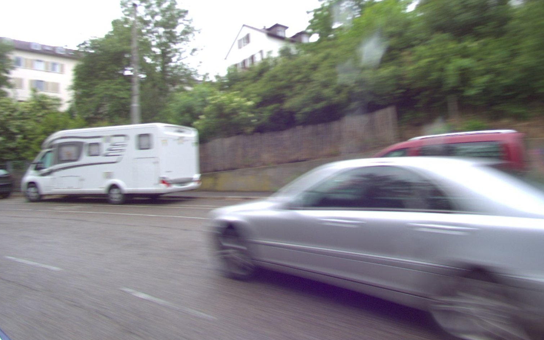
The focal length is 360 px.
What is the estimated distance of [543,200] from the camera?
8.35 feet

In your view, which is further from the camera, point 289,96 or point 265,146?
point 289,96

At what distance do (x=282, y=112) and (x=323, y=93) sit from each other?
4.76m

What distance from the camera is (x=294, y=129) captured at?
19.4m

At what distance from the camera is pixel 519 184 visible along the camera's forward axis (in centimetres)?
248

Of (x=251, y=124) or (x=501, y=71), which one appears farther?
(x=251, y=124)

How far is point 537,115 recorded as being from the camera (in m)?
11.1

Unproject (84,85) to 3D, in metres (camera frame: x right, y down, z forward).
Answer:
(-19.47, -8.60, 37.72)

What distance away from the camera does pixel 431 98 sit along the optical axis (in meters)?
13.8

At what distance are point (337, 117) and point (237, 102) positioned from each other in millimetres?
4756

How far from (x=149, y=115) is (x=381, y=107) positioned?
54.7 feet

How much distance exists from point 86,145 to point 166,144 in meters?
3.24

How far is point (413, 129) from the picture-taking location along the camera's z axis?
1413 centimetres

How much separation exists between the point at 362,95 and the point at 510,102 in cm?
547

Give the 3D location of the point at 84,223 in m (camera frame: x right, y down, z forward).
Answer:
(-4.78, 1.32, 9.35)

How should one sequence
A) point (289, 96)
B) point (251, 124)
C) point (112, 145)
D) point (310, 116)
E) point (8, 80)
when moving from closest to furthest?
1. point (112, 145)
2. point (310, 116)
3. point (289, 96)
4. point (251, 124)
5. point (8, 80)

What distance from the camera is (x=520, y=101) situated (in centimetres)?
1149

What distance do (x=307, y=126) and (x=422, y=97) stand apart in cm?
601

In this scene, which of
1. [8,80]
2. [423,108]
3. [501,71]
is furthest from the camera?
[8,80]

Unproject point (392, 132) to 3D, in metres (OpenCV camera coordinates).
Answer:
(4.67, -1.42, 13.70)

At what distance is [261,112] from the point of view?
18349 millimetres

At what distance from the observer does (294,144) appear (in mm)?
15582

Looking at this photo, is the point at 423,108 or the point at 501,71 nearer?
the point at 501,71
